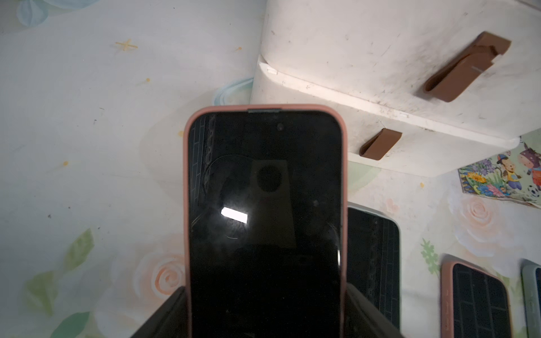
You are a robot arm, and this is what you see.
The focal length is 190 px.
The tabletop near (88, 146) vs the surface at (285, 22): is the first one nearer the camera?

Nope

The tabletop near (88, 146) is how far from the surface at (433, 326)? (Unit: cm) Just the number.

38.7

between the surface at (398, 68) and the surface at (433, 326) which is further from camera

surface at (433, 326)

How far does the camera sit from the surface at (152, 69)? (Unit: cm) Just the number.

22.5

